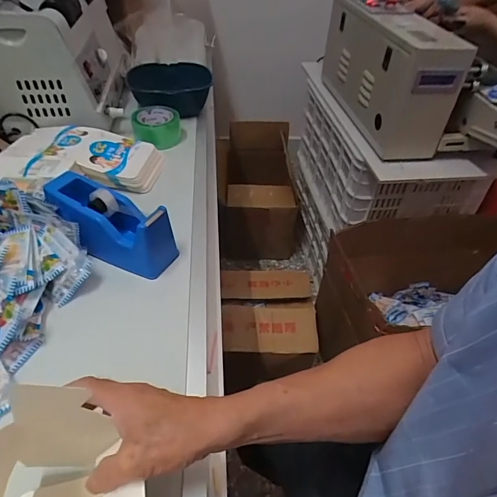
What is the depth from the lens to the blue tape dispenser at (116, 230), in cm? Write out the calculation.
Edges: (46, 201), (179, 251)
Actual size parallel to the image plane ~ 21.4 cm
Apparent size = sqrt((179 - 46)**2 + (251 - 201)**2) = 142 px
Focal length ~ 380 px
Depth = focal length * actual size / apparent size = 380 * 21.4 / 142 = 57.3 cm
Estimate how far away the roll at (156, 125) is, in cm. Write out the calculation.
Edges: (132, 127), (181, 127)
Actual size parallel to the image plane ~ 11.1 cm
Apparent size = 181 - 132 = 49 px
Depth = focal length * actual size / apparent size = 380 * 11.1 / 49 = 86.1 cm
